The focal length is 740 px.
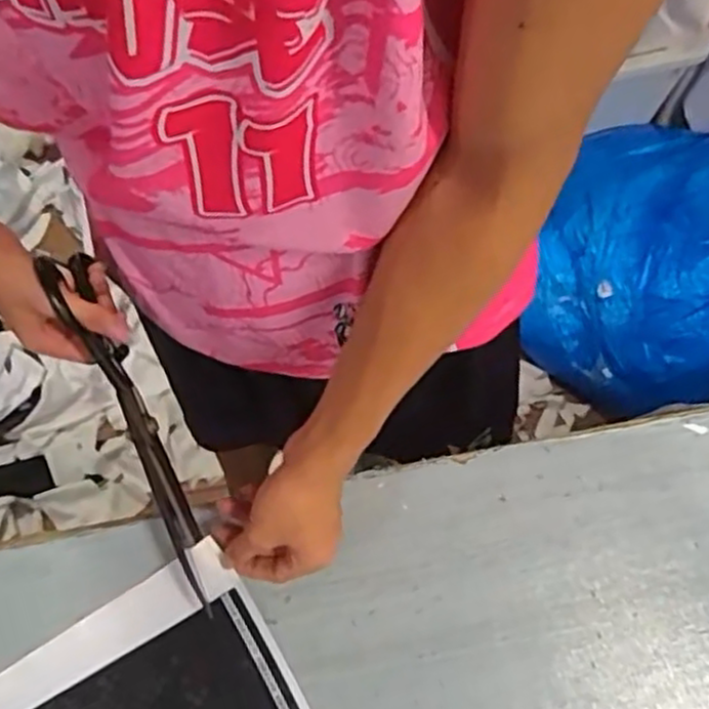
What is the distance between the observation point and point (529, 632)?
54.9 cm

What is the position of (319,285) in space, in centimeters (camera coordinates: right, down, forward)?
(-2.2, -4.3, 45.9)

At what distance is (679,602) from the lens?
556 mm

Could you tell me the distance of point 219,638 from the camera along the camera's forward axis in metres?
0.549

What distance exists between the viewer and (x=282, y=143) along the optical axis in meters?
0.292

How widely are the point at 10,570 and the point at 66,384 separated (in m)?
0.797

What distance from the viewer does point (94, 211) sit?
21.06 inches

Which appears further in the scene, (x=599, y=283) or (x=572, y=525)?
(x=599, y=283)

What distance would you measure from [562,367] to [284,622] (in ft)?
2.893

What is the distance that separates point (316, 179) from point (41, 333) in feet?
1.031

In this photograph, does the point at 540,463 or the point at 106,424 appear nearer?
the point at 540,463

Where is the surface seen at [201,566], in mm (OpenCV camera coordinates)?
(-114, 157, 554)

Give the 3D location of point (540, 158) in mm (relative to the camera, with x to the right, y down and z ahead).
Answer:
(78, -82, 310)

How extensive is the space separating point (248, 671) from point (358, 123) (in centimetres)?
41.7

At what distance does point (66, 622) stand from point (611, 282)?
972 mm

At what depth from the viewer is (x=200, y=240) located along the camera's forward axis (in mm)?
458

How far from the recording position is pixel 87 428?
132.6 centimetres

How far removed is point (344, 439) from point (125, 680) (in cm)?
26.2

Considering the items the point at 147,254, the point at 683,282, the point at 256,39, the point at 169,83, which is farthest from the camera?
the point at 683,282

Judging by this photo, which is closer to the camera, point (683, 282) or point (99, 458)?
point (683, 282)

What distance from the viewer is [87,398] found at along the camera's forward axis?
133.5cm

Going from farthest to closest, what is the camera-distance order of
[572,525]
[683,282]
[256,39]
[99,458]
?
[99,458] > [683,282] > [572,525] > [256,39]

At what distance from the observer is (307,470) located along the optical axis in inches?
18.80
